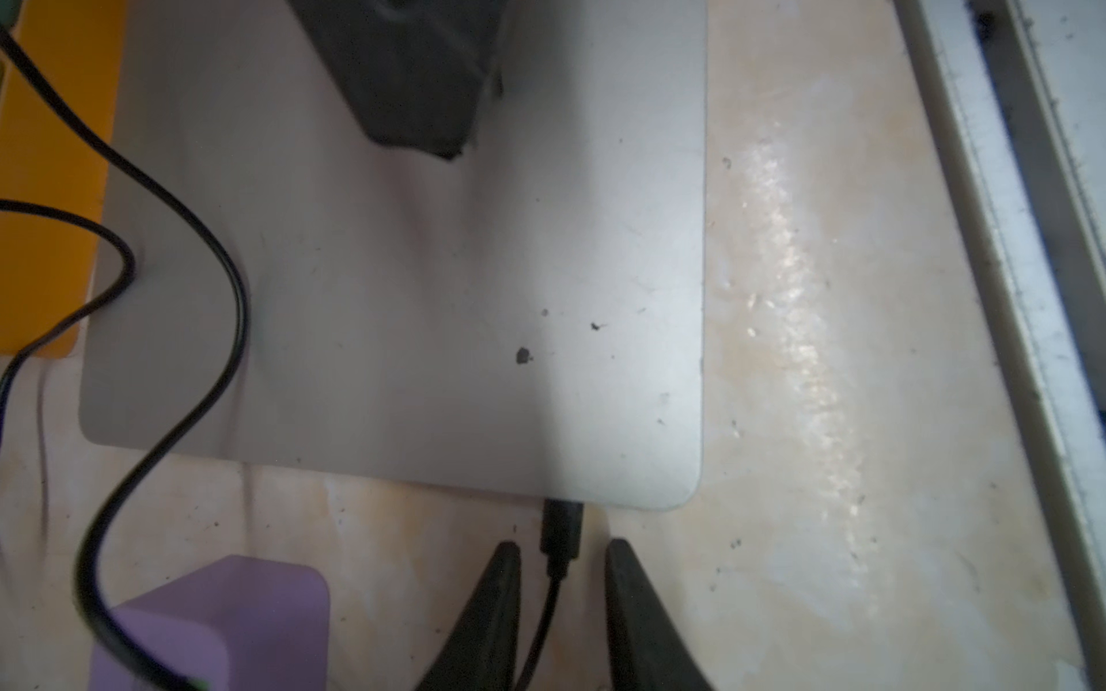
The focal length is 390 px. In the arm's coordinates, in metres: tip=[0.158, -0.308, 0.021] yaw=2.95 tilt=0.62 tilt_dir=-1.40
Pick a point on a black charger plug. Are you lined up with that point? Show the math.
Black charger plug: at (561, 526)
Going straight down, the gripper lands at: (565, 548)
Offset right in the picture ~ -0.001 m
Offset up in the picture ~ 0.005 m
Picture right, in the arm's axes = (cos(yaw), sin(yaw)) = (cos(2.95), sin(2.95)) = (-0.982, 0.190)
Picture up, in the arm's axes = (-sin(yaw), cos(yaw)) = (-0.190, -0.982)
Move = offset right * picture right + offset up * picture up = -0.001 * (-0.982, 0.190) + 0.005 * (-0.190, -0.982) = (0.000, -0.005) m
New position = tip + move = (0.158, -0.308) + (0.000, -0.005) = (0.158, -0.313) m
Distance to move = sqrt(0.000**2 + (-0.005)**2) = 0.005 m
Lined up (within 0.02 m)? 0.005 < 0.02, so yes
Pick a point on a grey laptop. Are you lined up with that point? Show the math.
Grey laptop: at (419, 299)
Going straight down, the gripper lands at: (565, 548)
Offset right in the picture ~ -0.042 m
Offset up in the picture ~ 0.063 m
Picture right, in the arm's axes = (cos(yaw), sin(yaw)) = (cos(2.95), sin(2.95)) = (-0.982, 0.190)
Picture up, in the arm's axes = (-sin(yaw), cos(yaw)) = (-0.190, -0.982)
Move = offset right * picture right + offset up * picture up = -0.042 * (-0.982, 0.190) + 0.063 * (-0.190, -0.982) = (0.029, -0.070) m
New position = tip + move = (0.158, -0.308) + (0.029, -0.070) = (0.187, -0.378) m
Distance to move = sqrt(0.029**2 + (-0.070)**2) = 0.076 m
Lined up (within 0.02 m)? 0.076 >= 0.02, so no
